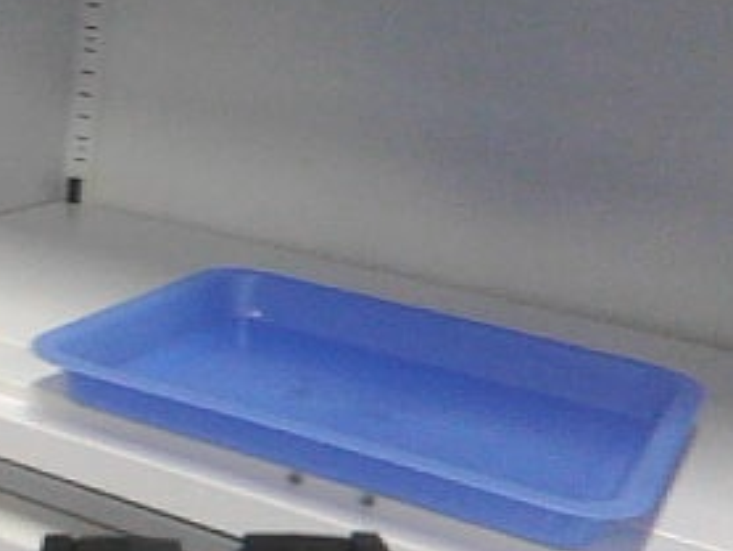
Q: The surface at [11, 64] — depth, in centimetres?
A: 103.2cm
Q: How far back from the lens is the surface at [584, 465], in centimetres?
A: 70.4cm
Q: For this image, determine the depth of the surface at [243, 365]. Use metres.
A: 0.781m
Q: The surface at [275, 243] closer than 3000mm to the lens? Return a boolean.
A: True
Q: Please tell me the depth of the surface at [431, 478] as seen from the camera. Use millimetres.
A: 589mm
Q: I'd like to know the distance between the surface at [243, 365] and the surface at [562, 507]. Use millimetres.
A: 267mm
